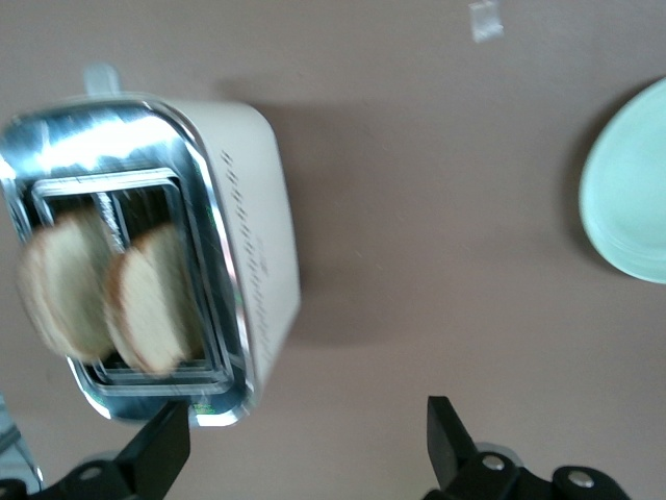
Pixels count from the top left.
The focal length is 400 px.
Starting from the centre of the picture, which direction leads toward the toaster, right or left?
Answer:
Left.
If the robot kept only the right half of the image, would the part of the pale green plate at (622, 182) still be visible?
Answer:
Yes.
Suppose a camera move to centre the toaster is too large. Which side of centre will the toaster end up on, left or right?
Answer:
Right.
